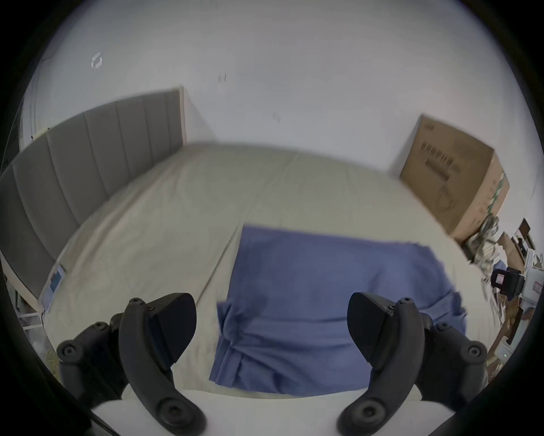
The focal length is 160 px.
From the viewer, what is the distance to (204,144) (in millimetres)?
908

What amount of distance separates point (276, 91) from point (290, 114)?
15.8 cm

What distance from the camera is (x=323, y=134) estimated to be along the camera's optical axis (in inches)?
32.51

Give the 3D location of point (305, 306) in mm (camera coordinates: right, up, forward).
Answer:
(58, -157, 254)

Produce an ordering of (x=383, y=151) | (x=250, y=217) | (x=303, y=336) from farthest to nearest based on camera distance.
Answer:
1. (x=383, y=151)
2. (x=250, y=217)
3. (x=303, y=336)

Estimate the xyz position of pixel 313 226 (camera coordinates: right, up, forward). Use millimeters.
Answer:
(110, -21, 419)

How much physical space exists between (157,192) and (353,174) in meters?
0.918

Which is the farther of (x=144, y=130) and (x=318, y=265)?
(x=144, y=130)

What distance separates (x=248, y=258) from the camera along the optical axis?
1.046 ft

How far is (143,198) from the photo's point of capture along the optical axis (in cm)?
41.9

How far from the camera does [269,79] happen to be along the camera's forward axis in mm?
657

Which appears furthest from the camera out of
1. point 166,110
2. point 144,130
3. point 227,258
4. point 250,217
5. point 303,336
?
point 166,110

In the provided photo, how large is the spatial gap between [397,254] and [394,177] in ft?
2.756

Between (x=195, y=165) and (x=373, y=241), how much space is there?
0.739 metres

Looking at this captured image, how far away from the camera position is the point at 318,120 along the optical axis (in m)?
0.778

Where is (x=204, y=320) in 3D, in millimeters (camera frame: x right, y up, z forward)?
(-111, -166, 214)

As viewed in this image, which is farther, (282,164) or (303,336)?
(282,164)

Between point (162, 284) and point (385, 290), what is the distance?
46.5 centimetres

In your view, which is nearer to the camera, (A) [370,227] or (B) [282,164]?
(A) [370,227]

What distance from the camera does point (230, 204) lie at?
44.6 cm

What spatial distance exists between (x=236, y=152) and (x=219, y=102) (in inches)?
14.38

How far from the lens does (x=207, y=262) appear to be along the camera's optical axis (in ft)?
0.975

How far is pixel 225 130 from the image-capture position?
87.7 cm
